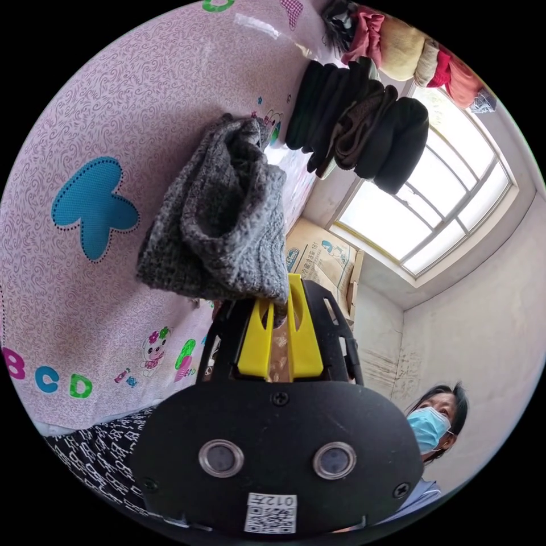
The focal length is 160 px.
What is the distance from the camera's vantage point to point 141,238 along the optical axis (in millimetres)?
162

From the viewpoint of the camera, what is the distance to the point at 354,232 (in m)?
2.380

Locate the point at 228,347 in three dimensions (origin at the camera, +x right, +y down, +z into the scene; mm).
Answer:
(-22, 33, 69)

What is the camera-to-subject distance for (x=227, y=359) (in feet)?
0.211

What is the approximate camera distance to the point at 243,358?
0.066m

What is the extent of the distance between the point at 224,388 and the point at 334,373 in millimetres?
45

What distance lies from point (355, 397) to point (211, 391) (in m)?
0.054

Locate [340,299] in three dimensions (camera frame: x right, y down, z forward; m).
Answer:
(0.758, 0.252, 1.775)

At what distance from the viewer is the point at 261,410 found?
4.3 centimetres

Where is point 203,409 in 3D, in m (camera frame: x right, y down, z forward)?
(-0.025, 0.046, 0.042)

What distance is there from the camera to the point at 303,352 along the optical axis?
0.069 meters

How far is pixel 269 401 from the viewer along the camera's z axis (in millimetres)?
46

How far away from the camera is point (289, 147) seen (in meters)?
0.402

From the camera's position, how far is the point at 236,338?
7.4 cm
